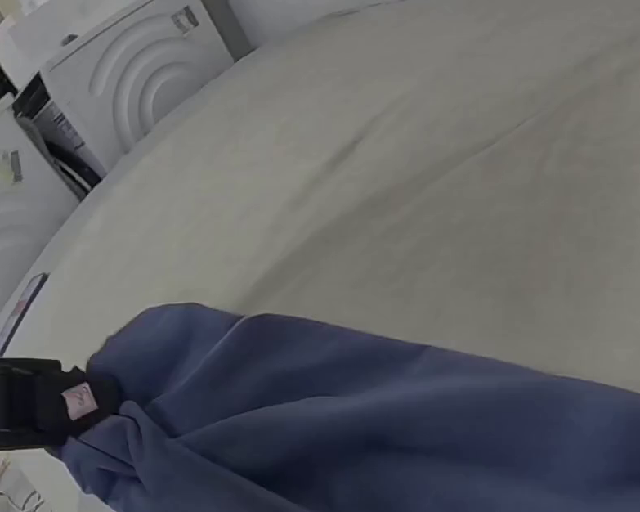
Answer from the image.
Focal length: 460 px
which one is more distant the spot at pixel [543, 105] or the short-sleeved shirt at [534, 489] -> spot at pixel [543, 105]
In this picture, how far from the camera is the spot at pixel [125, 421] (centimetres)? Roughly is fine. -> 28
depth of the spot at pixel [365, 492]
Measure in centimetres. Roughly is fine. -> 19
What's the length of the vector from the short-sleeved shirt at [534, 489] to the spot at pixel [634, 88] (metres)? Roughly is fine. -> 0.36
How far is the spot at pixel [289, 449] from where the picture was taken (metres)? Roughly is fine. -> 0.22
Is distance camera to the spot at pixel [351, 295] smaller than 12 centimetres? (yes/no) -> no
